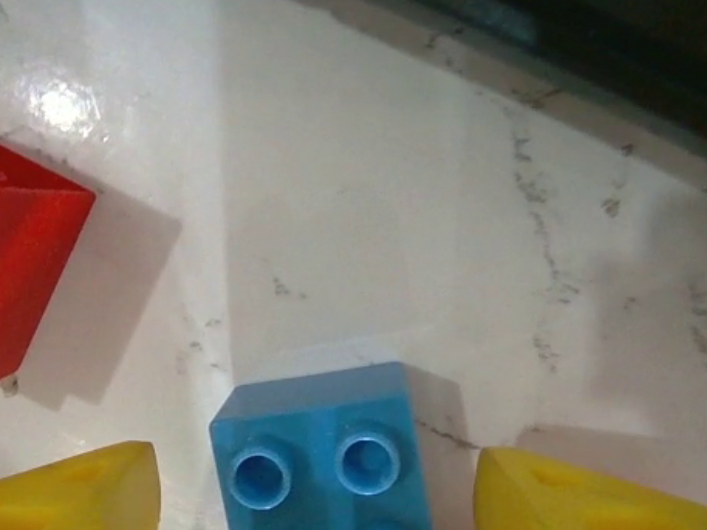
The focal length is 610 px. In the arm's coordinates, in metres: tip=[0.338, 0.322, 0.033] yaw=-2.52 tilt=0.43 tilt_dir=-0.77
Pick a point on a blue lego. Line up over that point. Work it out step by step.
Blue lego: at (316, 451)
Going straight down, the gripper lands at: (317, 476)
Gap right in the image ≈ 0.000 m
Gap up in the image ≈ 0.005 m
Image right, in the arm's axes = (cos(yaw), sin(yaw)) = (cos(-2.52), sin(-2.52)) = (-0.813, -0.582)
Image up, in the arm's axes = (-sin(yaw), cos(yaw)) = (0.582, -0.813)
Move = gap right * image right + gap up * image up = 0.000 * (-0.813, -0.582) + 0.005 * (0.582, -0.813) = (0.003, -0.004) m
Goal = tip + move = (0.338, 0.322) + (0.003, -0.004) = (0.341, 0.318) m
Length of the move = sqrt(0.003^2 + (-0.004)^2) = 0.005 m
Lined up already (within 0.02 m)? 0.005 < 0.02, so yes
